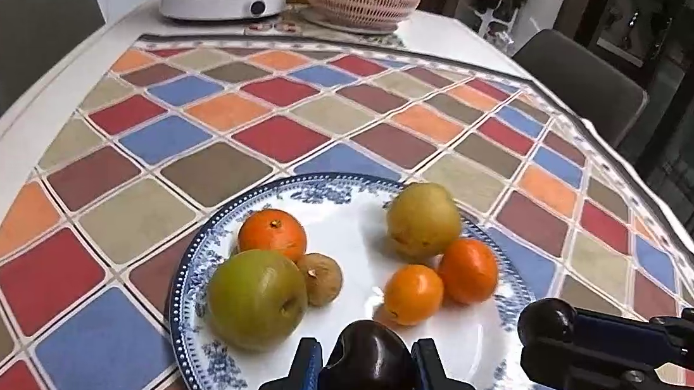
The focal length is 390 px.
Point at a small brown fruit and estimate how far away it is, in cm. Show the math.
Pixel: (323, 276)
Edges: (314, 253), (329, 302)
Apparent size = sqrt((329 - 314)**2 + (302 - 253)**2) = 51 px
Physical size ~ 2.7 cm
Depth = focal length * physical size / apparent size = 390 * 2.7 / 51 = 20.6 cm
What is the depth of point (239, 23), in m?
0.567
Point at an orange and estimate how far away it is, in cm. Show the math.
Pixel: (470, 273)
Edges: (456, 240), (481, 301)
Apparent size = sqrt((481 - 456)**2 + (301 - 240)**2) = 66 px
Physical size ~ 3.9 cm
Depth = focal length * physical size / apparent size = 390 * 3.9 / 66 = 23.0 cm
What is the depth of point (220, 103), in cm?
35.7
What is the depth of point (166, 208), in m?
0.244
